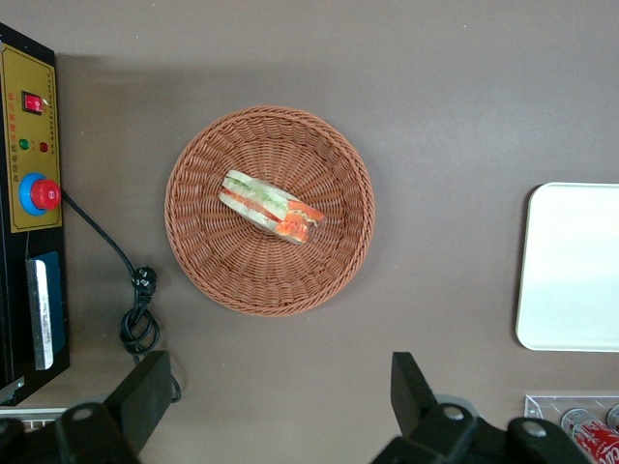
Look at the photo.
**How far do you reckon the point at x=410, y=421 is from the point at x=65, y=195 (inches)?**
Looks like 24.6 inches.

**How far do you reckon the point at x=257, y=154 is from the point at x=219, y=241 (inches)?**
Looks like 5.6 inches.

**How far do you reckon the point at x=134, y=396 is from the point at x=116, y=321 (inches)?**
Looks like 21.9 inches.

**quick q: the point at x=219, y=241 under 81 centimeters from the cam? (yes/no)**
yes

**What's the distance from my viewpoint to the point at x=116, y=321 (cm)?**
60.1 centimeters from the camera.

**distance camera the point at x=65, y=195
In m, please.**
0.572 meters or so.

